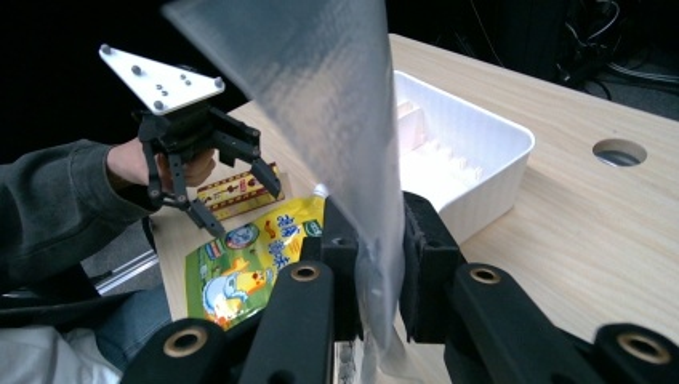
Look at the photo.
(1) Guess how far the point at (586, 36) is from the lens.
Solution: Roughly 143.3 centimetres
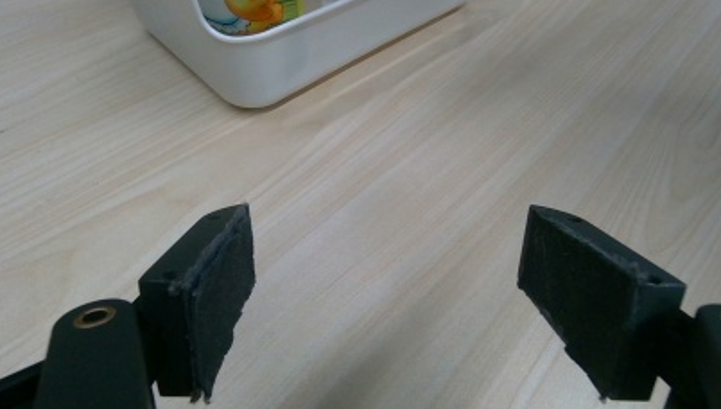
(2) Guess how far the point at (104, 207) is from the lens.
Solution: Roughly 17.7 centimetres
